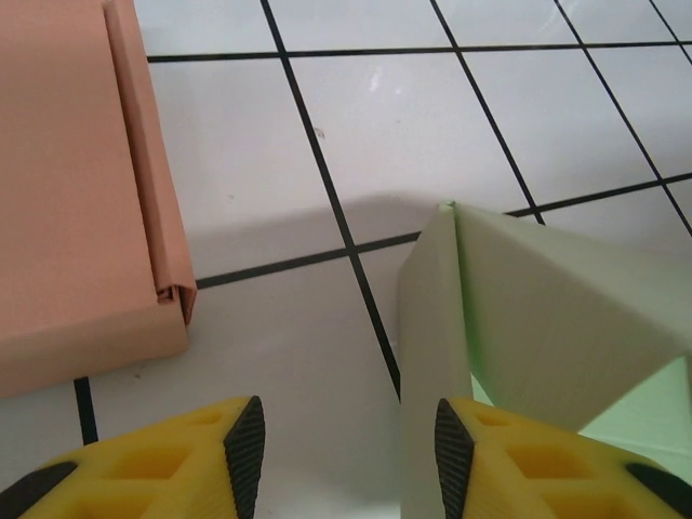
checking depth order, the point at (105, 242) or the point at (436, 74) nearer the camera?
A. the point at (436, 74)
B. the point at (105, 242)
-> B
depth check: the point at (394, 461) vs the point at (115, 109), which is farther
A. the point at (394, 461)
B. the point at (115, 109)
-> A
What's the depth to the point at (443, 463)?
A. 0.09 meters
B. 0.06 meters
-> A
